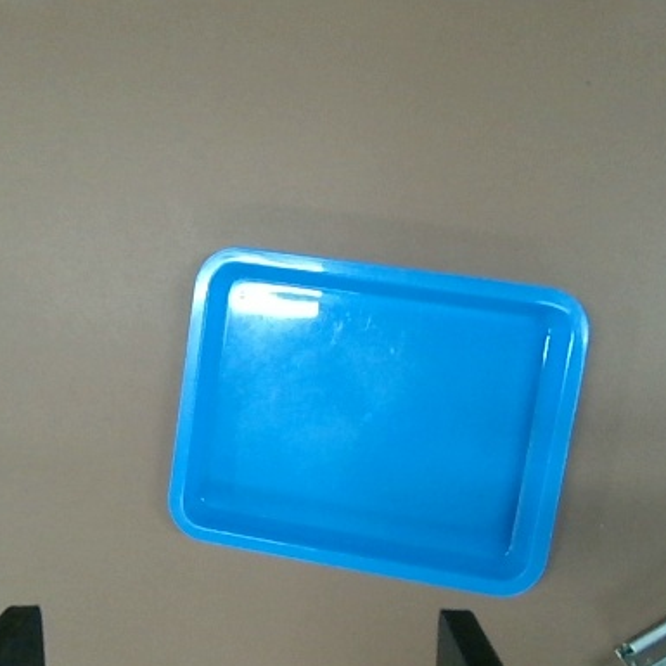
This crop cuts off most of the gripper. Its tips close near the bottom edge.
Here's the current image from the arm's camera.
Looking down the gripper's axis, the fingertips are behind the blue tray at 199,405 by 44 cm.
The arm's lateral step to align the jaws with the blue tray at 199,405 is 6 cm left.
